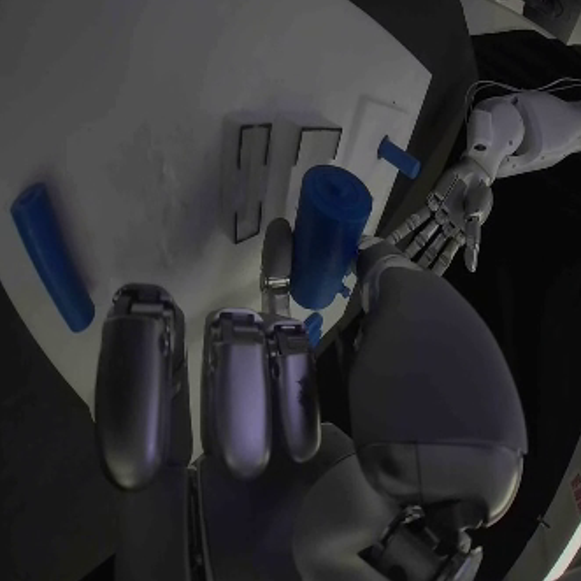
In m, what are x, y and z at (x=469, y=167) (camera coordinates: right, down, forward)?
(0.287, -0.162, 0.293)

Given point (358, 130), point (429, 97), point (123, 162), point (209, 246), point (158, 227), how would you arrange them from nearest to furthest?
point (123, 162), point (158, 227), point (209, 246), point (358, 130), point (429, 97)

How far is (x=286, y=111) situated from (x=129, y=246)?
4.00 inches

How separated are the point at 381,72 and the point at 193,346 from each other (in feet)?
0.754

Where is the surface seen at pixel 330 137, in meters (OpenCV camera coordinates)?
(0.024, -0.077, 0.135)

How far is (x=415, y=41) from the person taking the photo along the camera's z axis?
6.38 inches

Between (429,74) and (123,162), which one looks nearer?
(123,162)

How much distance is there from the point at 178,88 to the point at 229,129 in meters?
0.031

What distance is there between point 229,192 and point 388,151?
165 millimetres

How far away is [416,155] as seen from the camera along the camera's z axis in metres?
0.323

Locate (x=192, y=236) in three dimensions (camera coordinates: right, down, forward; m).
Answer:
(-0.054, -0.024, 0.124)

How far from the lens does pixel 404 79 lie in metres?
0.184

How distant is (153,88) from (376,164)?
0.218 m

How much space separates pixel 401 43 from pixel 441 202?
0.233 meters

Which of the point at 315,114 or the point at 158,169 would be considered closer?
the point at 158,169

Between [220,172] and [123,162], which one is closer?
[123,162]

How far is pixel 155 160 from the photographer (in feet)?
0.287

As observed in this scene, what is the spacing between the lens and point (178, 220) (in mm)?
112

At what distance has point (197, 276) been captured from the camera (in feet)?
0.465

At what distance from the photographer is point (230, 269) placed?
0.161 metres

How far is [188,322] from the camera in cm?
15.3

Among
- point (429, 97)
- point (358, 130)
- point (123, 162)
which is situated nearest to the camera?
point (123, 162)

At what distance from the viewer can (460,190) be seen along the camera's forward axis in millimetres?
301
